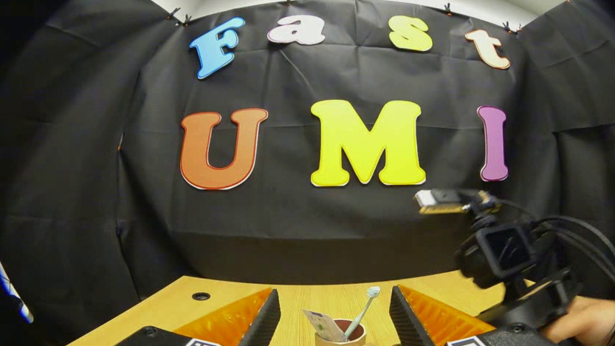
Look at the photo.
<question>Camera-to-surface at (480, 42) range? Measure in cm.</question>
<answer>I'd estimate 70.4 cm.</answer>
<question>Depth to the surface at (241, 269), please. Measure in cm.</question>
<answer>The surface at (241, 269) sits about 62.3 cm away.</answer>
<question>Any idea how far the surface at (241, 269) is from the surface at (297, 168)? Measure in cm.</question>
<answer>Approximately 37.4 cm.</answer>
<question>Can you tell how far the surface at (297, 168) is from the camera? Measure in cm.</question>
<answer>Approximately 66.9 cm.</answer>
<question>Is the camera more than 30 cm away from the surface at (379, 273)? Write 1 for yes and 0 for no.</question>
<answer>1</answer>
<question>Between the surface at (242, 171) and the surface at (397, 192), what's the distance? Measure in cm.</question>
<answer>Around 45.5 cm, point to point.</answer>
